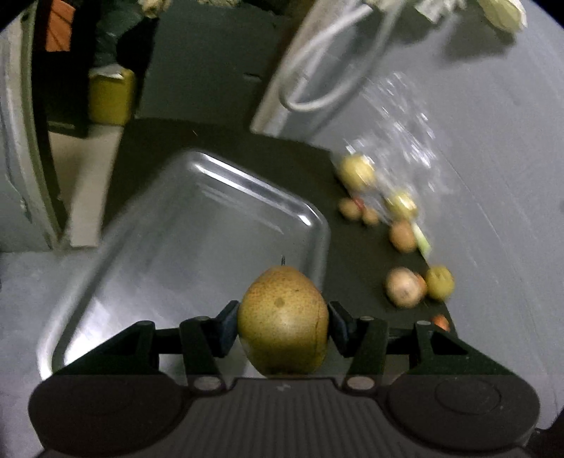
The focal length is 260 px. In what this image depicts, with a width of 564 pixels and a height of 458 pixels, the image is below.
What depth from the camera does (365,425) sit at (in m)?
0.043

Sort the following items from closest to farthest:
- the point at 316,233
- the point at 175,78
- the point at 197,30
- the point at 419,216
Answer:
the point at 316,233
the point at 419,216
the point at 197,30
the point at 175,78

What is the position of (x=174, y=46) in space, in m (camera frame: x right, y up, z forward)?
(-0.385, 0.696, 0.660)

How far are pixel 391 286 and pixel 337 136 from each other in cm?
46.2

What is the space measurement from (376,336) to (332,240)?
0.254 m

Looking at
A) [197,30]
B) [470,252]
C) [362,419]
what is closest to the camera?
[362,419]

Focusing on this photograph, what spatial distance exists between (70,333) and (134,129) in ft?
0.893

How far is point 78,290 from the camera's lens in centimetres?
15.5

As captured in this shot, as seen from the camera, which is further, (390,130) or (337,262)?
(390,130)

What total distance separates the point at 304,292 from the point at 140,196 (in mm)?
193

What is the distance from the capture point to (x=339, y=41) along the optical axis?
19.02 inches

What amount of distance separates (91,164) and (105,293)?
1286mm

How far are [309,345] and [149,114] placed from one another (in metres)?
1.108

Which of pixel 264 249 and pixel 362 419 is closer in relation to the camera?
pixel 362 419

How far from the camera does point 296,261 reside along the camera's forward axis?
0.290 meters

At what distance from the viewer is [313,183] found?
0.392 m

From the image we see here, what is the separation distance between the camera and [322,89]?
1.975 feet

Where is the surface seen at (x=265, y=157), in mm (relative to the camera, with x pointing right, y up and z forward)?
(-28, 129, 374)

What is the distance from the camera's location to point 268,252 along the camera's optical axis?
28.0 centimetres

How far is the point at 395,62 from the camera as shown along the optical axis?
0.436 metres

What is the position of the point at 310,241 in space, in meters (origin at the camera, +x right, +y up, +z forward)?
(0.032, 0.004, 0.311)

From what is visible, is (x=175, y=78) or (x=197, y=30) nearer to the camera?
(x=197, y=30)

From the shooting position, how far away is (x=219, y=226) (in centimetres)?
27.2
